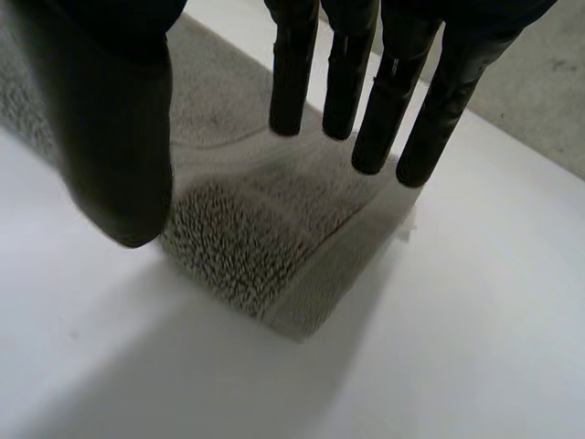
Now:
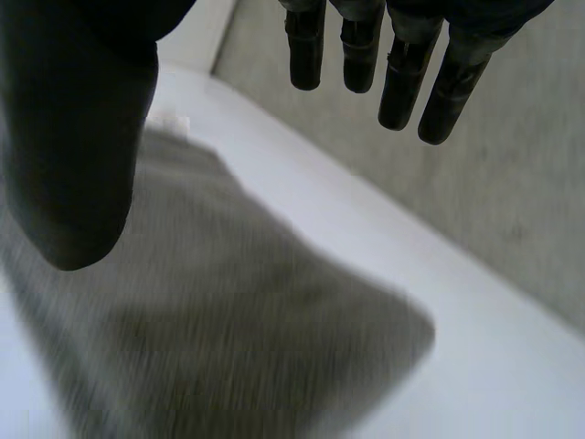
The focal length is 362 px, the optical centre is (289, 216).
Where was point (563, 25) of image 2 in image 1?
out of view
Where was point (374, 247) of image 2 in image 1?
[260, 34]
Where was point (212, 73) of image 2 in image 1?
out of view
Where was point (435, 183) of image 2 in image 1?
out of view
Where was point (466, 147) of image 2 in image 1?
out of view
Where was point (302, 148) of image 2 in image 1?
out of view
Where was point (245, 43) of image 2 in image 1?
out of view
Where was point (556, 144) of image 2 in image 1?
out of view
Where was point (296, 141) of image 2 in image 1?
out of view
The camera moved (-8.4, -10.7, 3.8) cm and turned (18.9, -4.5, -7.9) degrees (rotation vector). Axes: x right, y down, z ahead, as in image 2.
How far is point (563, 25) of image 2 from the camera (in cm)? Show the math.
In image 1: out of view, so can't triangulate
Estimated depth ≈ 49.8 cm
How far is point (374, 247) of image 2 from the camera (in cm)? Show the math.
In image 1: (260, 34)
Lens distortion: small
Without the rotation = (260, 34) rotated by (-18.9, 4.5, 7.9) degrees = (305, 166)
Parallax in y = 166 − 247 = -81 px
Pixels from centre = 166 − 216 = -50 px
Depth = (focal length × move down − pixels from centre × move ahead) ÷ parallax = (362 × (-10.7) − (-50) × 3.8) ÷ (-81) = (-3873.4 − (-190)) ÷ (-81) = -3683.4 ÷ (-81) = 45.5 cm
